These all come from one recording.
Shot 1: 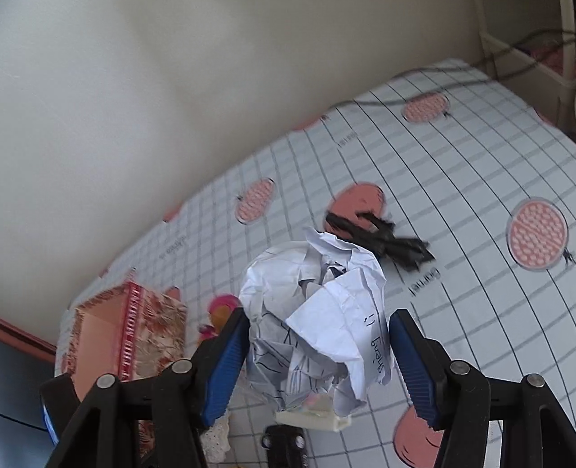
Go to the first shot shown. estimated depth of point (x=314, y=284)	105 millimetres
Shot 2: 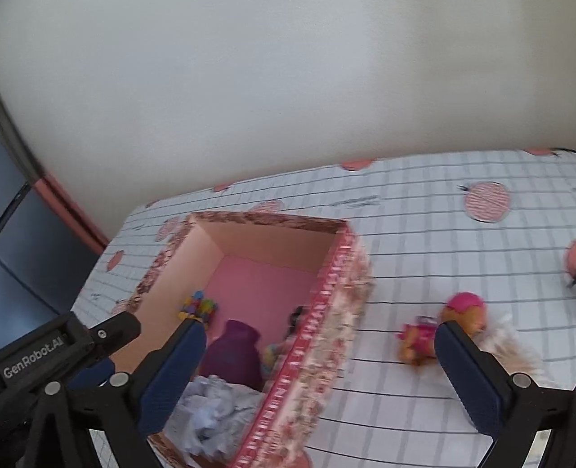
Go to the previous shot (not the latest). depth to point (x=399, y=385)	214 millimetres
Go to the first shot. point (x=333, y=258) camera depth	112 millimetres
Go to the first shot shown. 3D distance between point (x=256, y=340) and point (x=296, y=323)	21 millimetres
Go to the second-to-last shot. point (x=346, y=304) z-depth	96 millimetres
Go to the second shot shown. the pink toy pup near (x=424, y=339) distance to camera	194 millimetres
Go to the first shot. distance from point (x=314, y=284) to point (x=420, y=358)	49 millimetres
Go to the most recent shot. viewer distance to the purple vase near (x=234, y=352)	215 millimetres
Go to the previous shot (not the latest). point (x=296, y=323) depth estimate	89 millimetres
